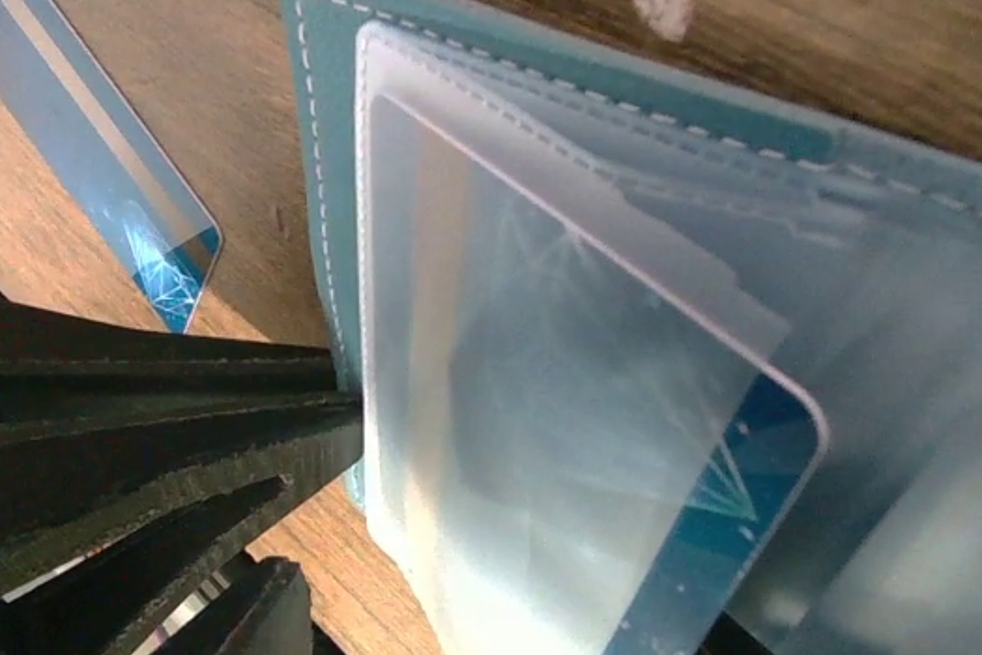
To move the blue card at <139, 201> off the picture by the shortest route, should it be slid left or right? left
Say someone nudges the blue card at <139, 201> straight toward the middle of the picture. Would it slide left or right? right
